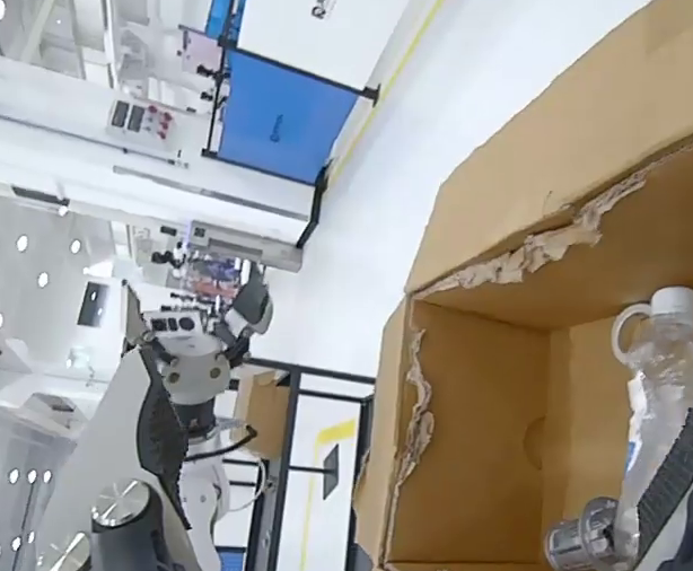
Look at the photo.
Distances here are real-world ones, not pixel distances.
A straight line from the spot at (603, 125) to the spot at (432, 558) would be 14.5 inches long.
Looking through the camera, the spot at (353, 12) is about 132.5 inches away.
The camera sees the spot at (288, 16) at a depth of 134.6 inches.
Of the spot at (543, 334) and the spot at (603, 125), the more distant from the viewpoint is the spot at (543, 334).
